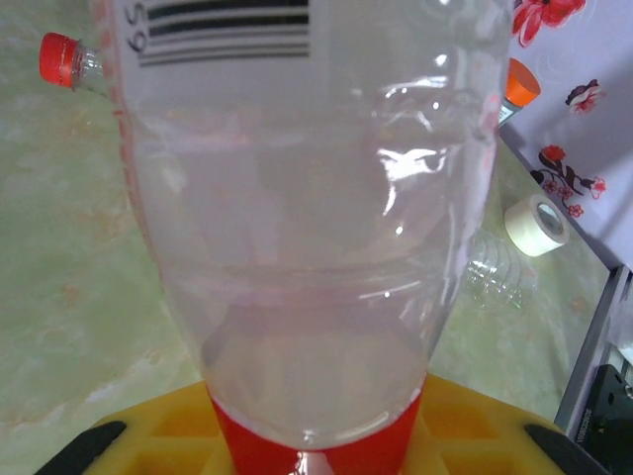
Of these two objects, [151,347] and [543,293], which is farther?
[543,293]

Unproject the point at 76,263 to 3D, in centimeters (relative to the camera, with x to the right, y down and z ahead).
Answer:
(-14.1, 1.6, 22.6)

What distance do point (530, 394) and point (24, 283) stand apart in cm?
40.7

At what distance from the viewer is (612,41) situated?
1.585 ft

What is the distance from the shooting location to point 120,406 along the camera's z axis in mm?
206

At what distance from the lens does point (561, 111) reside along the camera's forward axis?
548 millimetres

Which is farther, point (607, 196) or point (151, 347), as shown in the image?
point (607, 196)

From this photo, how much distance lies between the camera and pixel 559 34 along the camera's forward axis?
0.513m

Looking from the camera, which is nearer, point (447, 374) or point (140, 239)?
point (140, 239)

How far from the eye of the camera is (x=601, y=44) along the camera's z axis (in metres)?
0.491

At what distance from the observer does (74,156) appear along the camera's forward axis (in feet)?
0.832

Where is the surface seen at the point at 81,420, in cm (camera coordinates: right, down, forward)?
(-12.0, 9.3, 19.6)

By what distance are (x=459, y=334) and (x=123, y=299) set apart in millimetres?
275

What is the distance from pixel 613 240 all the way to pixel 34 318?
0.697 m

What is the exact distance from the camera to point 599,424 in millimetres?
367

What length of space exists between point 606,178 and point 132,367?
0.631 meters

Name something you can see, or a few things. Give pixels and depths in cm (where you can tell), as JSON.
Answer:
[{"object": "tape roll", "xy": [537, 223], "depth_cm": 43.2}, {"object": "orange-capped vial", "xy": [521, 81], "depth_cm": 39.6}, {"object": "clear plastic bottle", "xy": [316, 198]}]

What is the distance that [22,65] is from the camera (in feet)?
0.864
